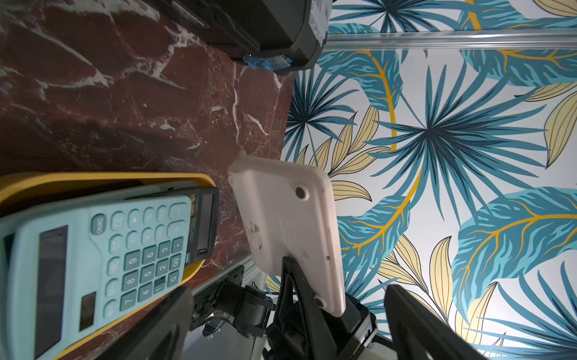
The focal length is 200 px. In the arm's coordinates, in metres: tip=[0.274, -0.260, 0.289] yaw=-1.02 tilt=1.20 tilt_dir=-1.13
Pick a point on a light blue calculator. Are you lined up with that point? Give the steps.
Light blue calculator: pixel (99, 249)
Going straight down, the gripper lands at: (1, 178)
Offset right in the picture ≈ 0.003 m
Offset up in the picture ≈ -0.055 m
Picture right, in the arm's axes = (cos(yaw), sin(yaw)) = (cos(-1.02), sin(-1.02)) = (0.523, -0.852)
Picture up, in the arm's axes = (-sin(yaw), cos(yaw)) = (0.852, 0.523)
Move = offset right * picture right + offset up * picture up = 0.003 * (0.523, -0.852) + (-0.055) * (0.852, 0.523) = (-0.045, -0.031) m
Target = tip + move = (0.274, -0.260) + (-0.045, -0.031) = (0.229, -0.291) m
Length of the move = sqrt((-0.045)^2 + (-0.031)^2) = 0.055 m
Lined up (within 0.02 m)? 0.055 >= 0.02, so no
